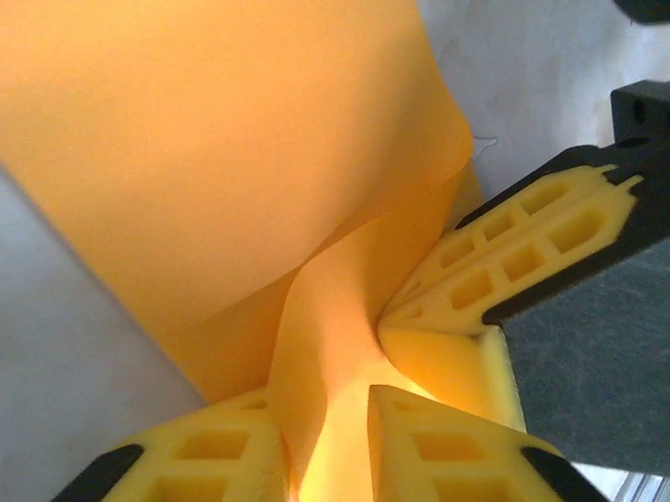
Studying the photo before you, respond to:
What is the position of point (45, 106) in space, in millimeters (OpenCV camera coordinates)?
(-46, -24, 67)

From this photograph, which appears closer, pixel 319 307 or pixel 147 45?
pixel 147 45

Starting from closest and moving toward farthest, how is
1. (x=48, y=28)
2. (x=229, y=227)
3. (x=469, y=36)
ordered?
(x=48, y=28)
(x=229, y=227)
(x=469, y=36)

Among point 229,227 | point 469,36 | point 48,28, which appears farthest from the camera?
point 469,36

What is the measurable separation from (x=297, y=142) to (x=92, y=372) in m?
0.06

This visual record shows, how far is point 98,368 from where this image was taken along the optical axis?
2.96 inches

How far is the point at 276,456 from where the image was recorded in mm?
70

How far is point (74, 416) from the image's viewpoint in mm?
74

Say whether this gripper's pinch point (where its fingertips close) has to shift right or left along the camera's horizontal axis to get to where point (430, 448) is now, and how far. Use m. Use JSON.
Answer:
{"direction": "right", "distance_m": 0.017}

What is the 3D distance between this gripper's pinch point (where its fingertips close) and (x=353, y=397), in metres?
0.02

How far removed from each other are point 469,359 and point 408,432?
0.02 meters

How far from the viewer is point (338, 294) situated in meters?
0.10

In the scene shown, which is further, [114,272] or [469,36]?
[469,36]

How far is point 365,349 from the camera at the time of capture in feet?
0.36

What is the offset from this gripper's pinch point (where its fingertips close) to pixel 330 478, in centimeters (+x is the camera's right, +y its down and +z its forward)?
(0.0, 2.4, 1.2)

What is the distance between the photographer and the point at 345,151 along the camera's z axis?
0.10 m

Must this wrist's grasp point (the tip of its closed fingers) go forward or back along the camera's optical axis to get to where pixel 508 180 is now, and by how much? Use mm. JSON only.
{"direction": "forward", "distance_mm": 43}

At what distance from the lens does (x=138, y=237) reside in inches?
3.01

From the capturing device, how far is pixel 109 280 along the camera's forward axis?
0.07 metres

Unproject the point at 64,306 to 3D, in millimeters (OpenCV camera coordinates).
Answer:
(-46, 9, 71)

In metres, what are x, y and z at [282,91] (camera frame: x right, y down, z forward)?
(-0.010, -0.035, 0.089)

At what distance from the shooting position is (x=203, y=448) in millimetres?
72

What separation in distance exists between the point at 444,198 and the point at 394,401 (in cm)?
6.3

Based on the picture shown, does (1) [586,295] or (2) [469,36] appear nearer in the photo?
(1) [586,295]

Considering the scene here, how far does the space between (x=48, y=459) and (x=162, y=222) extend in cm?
4.7

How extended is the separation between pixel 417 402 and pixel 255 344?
0.120ft
